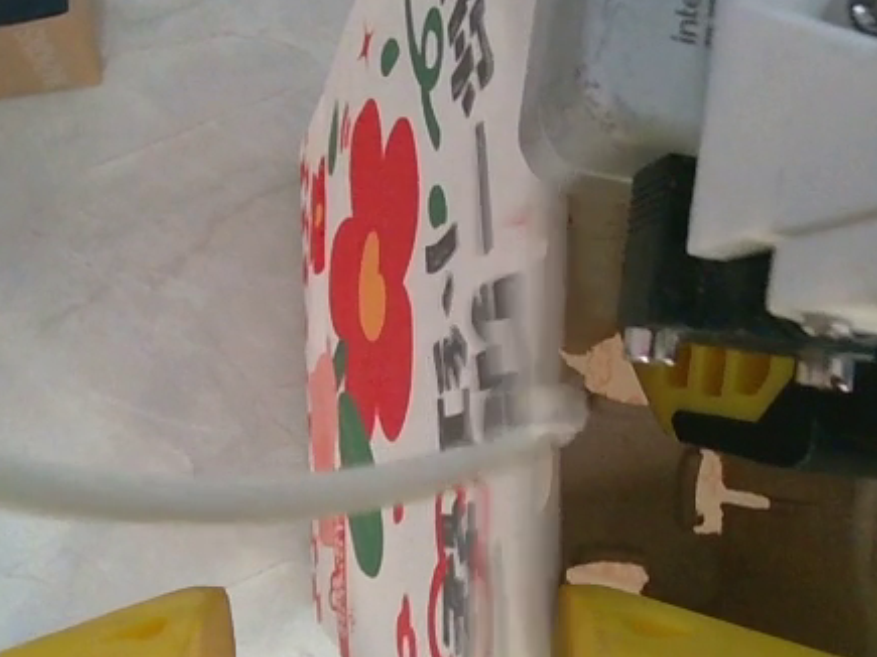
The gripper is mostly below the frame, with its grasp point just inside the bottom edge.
Would the bag near 771,539 remain out ahead of the end effector after it moves 10 centimetres forward?
no

Relative to my fingertips, how far to the side is the bag near 771,539 (cm)? Round it. Just the number. Count left as positive.
-9

